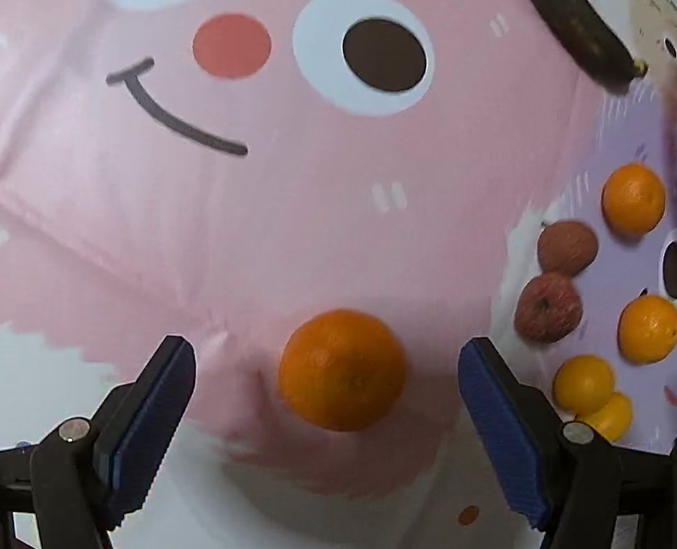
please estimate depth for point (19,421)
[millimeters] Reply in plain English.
Point (19,421) sits 141mm from the camera.

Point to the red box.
I'd need a view that shows the red box, and this one doesn't.

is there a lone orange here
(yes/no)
yes

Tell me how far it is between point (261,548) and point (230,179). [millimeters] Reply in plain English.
A string stretched from point (261,548) to point (230,179) would measure 164mm.

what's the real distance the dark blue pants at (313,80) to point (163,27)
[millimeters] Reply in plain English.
I'd need a view that shows the dark blue pants, and this one doesn't.

